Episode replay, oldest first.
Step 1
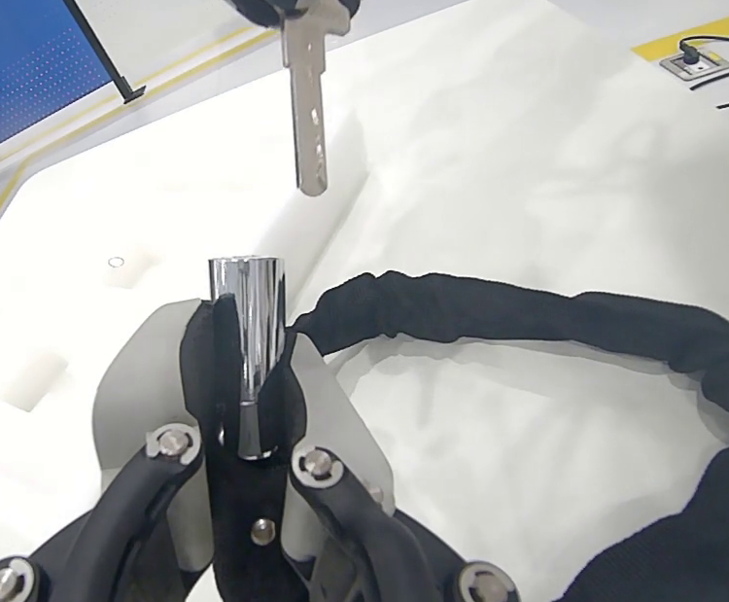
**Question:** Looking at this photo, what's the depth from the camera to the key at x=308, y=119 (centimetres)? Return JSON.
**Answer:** {"value_cm": 10.3}

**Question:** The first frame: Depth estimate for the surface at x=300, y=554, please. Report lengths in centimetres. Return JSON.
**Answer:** {"value_cm": 8.0}

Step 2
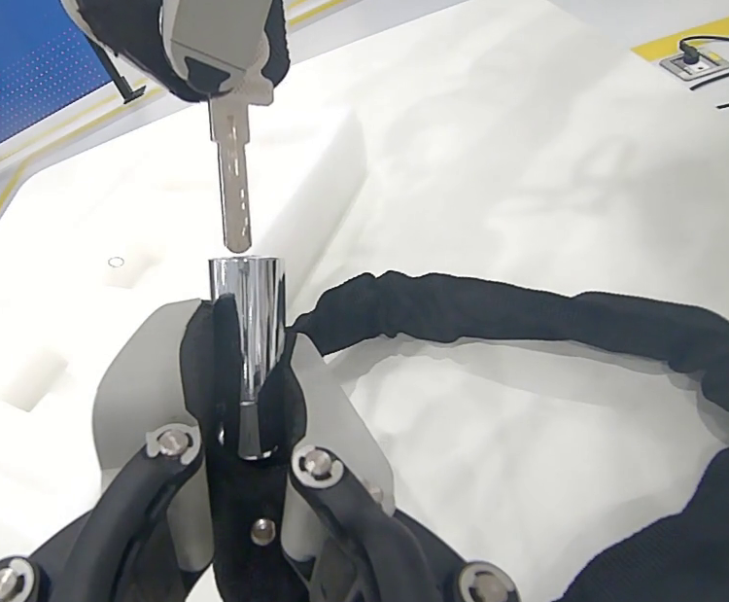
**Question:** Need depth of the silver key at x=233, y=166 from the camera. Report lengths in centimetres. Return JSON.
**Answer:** {"value_cm": 11.1}

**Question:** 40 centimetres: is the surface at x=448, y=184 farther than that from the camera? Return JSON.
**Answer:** {"value": false}

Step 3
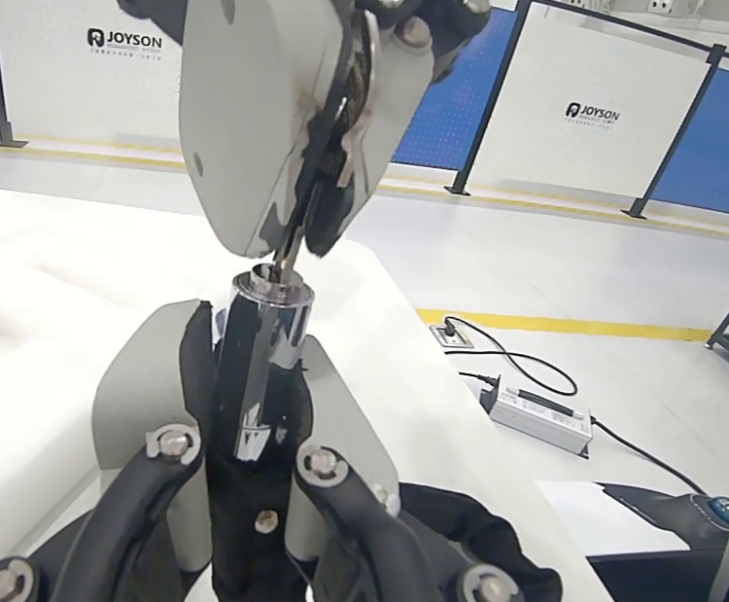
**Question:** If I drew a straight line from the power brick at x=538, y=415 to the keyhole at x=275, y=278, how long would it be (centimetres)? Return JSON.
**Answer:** {"value_cm": 134.9}

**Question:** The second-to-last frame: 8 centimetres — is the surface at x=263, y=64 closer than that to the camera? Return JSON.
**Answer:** {"value": false}

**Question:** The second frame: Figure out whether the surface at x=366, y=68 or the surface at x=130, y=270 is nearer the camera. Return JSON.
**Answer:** {"value": "surface at x=130, y=270"}

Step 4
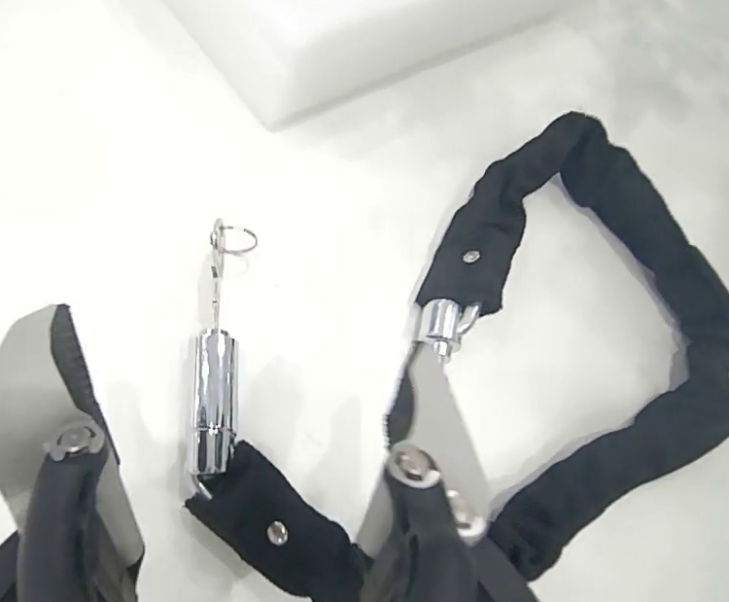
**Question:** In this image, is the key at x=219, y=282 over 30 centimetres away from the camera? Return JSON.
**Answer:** {"value": false}

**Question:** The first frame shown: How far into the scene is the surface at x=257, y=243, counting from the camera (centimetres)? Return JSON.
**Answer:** {"value_cm": 23.5}

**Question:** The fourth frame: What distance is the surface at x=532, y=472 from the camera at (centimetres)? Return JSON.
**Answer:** {"value_cm": 20.5}

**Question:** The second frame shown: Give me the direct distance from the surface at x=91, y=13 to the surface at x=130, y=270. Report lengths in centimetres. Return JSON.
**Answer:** {"value_cm": 20.6}

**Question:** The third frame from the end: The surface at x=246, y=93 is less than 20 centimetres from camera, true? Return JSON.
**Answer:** {"value": true}

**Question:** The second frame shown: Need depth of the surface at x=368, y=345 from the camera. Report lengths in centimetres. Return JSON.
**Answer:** {"value_cm": 23.3}

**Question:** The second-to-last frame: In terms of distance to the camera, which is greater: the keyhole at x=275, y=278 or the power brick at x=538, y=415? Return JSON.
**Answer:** {"value": "power brick"}

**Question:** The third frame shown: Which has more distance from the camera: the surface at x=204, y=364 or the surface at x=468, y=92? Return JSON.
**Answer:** {"value": "surface at x=468, y=92"}

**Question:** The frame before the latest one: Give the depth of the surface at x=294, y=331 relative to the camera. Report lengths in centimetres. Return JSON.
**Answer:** {"value_cm": 10.7}

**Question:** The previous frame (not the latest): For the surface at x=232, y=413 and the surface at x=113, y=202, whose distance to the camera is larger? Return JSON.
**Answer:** {"value": "surface at x=113, y=202"}

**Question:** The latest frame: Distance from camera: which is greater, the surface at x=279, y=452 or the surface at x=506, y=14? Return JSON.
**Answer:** {"value": "surface at x=506, y=14"}

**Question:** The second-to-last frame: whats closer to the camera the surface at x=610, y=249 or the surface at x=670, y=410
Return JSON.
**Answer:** {"value": "surface at x=670, y=410"}

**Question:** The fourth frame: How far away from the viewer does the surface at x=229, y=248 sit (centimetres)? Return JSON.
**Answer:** {"value_cm": 19.2}

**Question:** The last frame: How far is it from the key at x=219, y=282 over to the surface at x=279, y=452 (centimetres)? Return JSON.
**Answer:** {"value_cm": 7.2}

